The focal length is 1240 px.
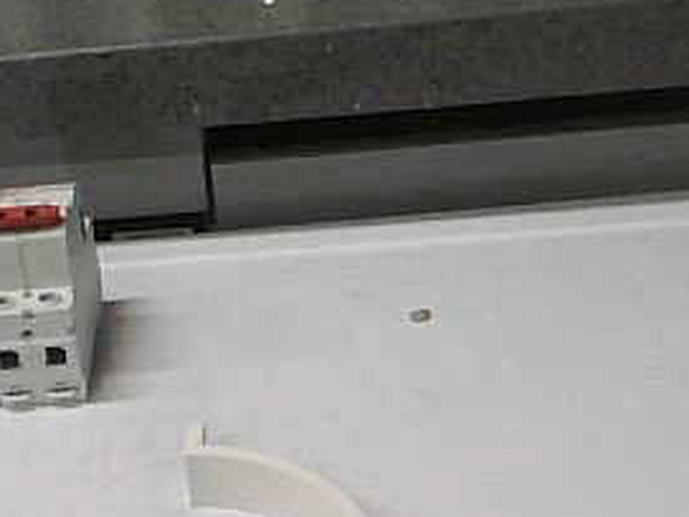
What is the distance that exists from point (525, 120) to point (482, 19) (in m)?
0.067

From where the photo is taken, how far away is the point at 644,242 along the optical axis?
0.550 metres

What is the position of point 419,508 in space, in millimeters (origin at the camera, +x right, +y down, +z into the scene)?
(23, 79, 399)

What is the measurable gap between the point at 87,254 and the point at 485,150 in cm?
19.3

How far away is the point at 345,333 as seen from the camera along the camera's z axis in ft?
1.622

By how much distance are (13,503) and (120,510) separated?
3.8 cm

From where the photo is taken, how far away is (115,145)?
55.6cm

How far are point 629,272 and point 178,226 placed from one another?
0.658ft

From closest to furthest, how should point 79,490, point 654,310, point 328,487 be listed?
point 328,487 < point 79,490 < point 654,310

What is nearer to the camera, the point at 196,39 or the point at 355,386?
the point at 355,386

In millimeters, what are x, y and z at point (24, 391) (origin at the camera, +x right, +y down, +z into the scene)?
(-119, 49, 452)

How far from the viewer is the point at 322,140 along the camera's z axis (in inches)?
22.69

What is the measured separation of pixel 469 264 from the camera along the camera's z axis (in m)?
0.540

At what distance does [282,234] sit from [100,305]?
0.102 m

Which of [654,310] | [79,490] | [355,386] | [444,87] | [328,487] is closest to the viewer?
[328,487]

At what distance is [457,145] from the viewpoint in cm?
57.2

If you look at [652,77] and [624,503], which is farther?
[652,77]

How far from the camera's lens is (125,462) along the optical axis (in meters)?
0.424

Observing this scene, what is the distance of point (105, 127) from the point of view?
542mm

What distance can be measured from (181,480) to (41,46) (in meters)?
0.218

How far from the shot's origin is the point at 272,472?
38.8 cm

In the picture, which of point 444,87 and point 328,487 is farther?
point 444,87

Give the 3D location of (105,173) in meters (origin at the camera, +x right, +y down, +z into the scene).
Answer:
(-0.109, -0.039, 0.563)
